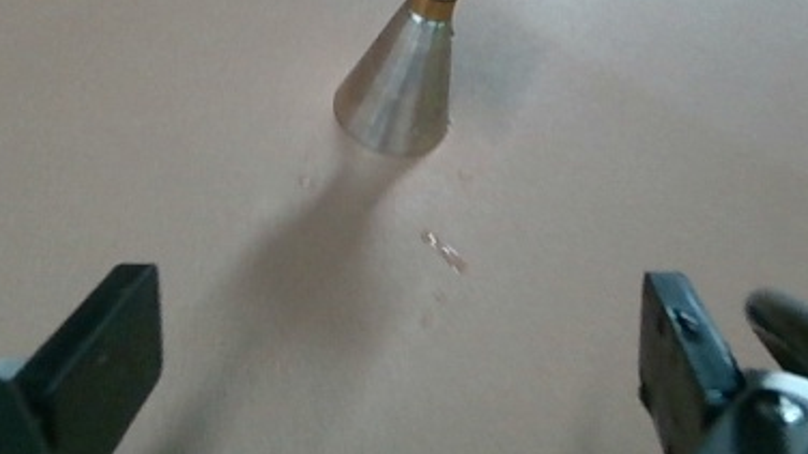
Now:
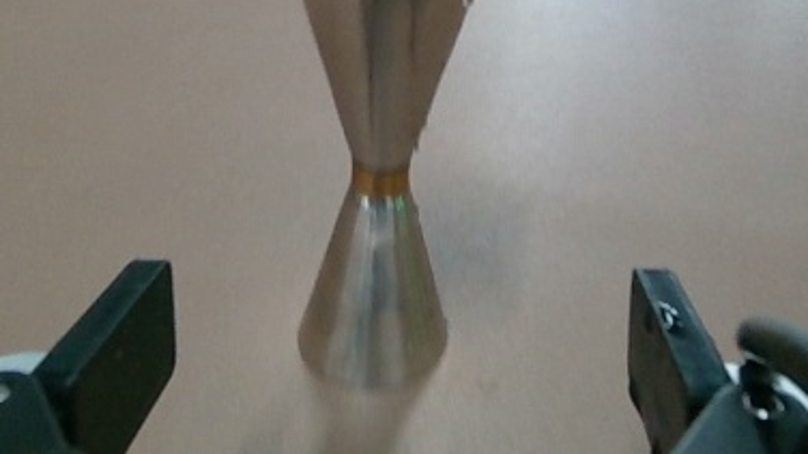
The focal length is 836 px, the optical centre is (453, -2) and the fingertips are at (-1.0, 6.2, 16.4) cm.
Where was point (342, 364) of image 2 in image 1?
[363, 128]
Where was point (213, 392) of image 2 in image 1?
[264, 116]
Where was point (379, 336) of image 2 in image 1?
[396, 117]
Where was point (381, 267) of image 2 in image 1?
[412, 68]
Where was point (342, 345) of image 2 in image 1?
[366, 114]
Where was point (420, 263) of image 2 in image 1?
[442, 74]
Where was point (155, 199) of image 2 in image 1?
out of view
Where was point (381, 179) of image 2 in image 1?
[433, 3]
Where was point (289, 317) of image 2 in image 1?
[331, 79]
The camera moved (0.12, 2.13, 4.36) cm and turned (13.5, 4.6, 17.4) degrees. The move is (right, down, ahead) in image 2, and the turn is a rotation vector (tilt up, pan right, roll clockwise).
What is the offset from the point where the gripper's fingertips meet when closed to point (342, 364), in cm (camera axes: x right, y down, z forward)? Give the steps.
Same point in image 1: (363, 128)
Lens distortion: small
With the camera's turn undone = (363, 128) rotated by (-13.5, -4.6, -17.4) degrees = (364, 375)
Disparity in x = 364 - 342 = 22 px
Pixels from centre = 364 - 453 = -89 px
Depth = (focal length × move right - pixels from centre × move ahead) / disparity = (836 × 0.12 - (-89) × 4.36) / 22 = (100.32 - (-388.04)) / 22 = 488.36 / 22 = 22.2 cm
Right of the camera = (x - centre x) × depth / focal length = (342 - 453) × 22.2 / 836 = -2.9 cm
Down from the camera = (y - centre y) × depth / focal length = (364 - (-2)) × 22.2 / 836 = 9.7 cm
From the fingertips = (right, down, depth) - fingertips = (-2.9, 9.7, 22.2) - (-1.0, 6.2, 16.4) = (-1.9, 3.5, 5.8) cm
Would the fingertips close on that exact spot? no
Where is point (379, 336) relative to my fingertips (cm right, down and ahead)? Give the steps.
Same point in image 1: (396, 117)
Lens distortion: small, but there's too little parallax to triangulate reliably
Depth by eye ≈ 21.9 cm
Right of the camera = (x - centre x) × depth / focal length = (379 - 453) × 21.9 / 836 = -1.9 cm
Down from the camera = (y - centre y) × depth / focal length = (336 - (-2)) × 21.9 / 836 = 8.9 cm
From the fingertips = (right, down, depth) - fingertips = (-1.9, 8.9, 21.9) - (-1.0, 6.2, 16.4) = (-0.9, 2.7, 5.5) cm
Would the fingertips close on that exact spot? no
